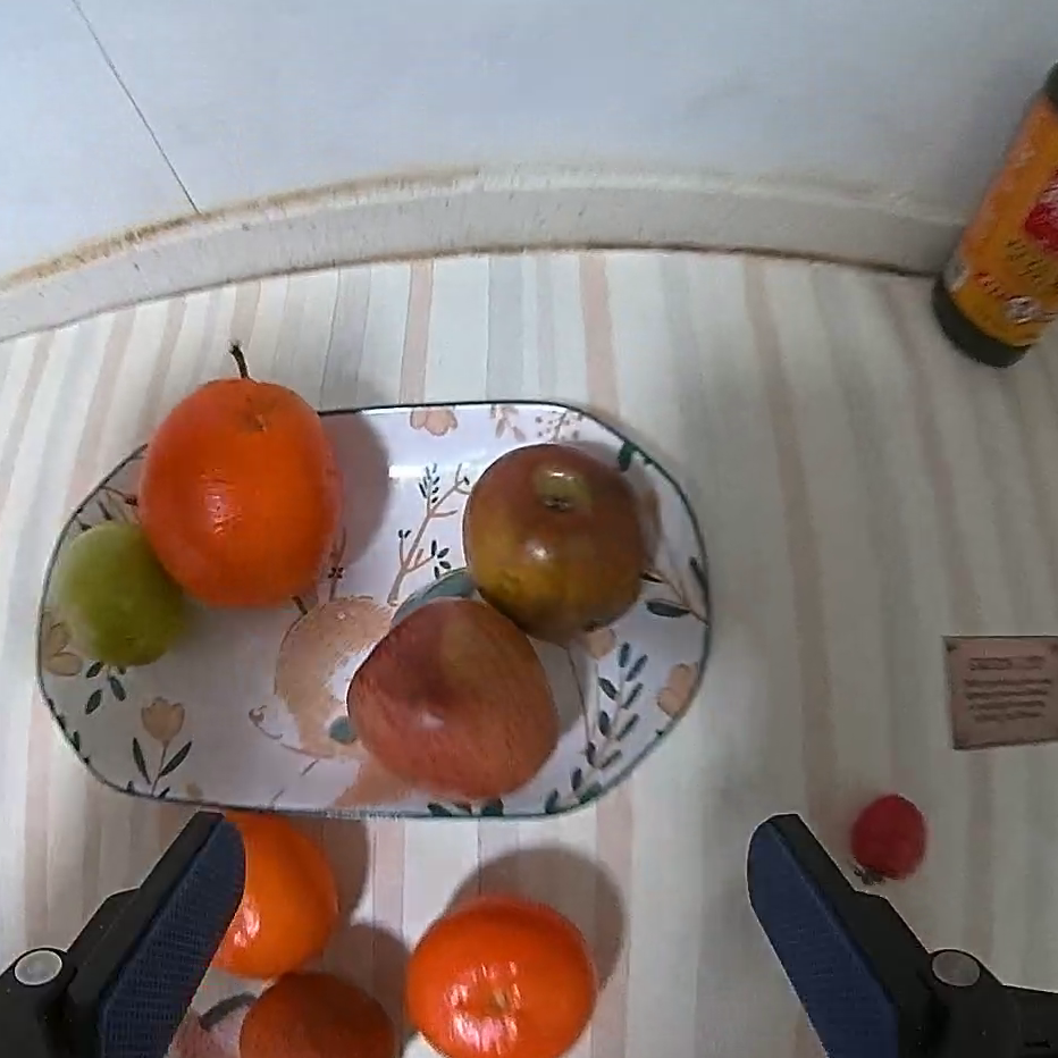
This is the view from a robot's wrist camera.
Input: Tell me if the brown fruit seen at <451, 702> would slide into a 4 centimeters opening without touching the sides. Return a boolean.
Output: false
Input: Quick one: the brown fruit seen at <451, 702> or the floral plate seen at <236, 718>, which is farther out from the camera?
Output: floral plate
